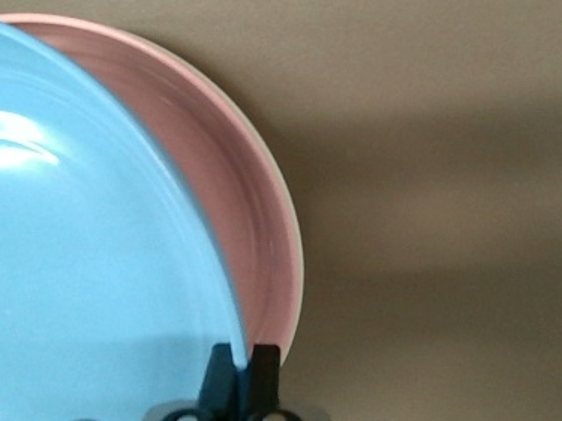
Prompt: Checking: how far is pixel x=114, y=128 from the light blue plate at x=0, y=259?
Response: About 5.8 centimetres apart.

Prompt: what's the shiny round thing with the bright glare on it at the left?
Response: a light blue plate

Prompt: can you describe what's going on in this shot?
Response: a light blue plate overlaps a pink plate on the left side, both cut off by the edge of the photo. the black tips of a gripper are at the bottom by the plates' edges, and the rest is a plain brownish surface with soft shadows.

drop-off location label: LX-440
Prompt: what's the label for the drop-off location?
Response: the drop-off location label is LX-440.

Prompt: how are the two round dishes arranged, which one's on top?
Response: the blue one is on top of the pink one, covering part of it.

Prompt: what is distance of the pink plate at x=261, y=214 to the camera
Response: Somewhere near 22.9 centimetres.

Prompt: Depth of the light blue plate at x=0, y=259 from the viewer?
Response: Roughly 16.8 centimetres from the viewpoint.

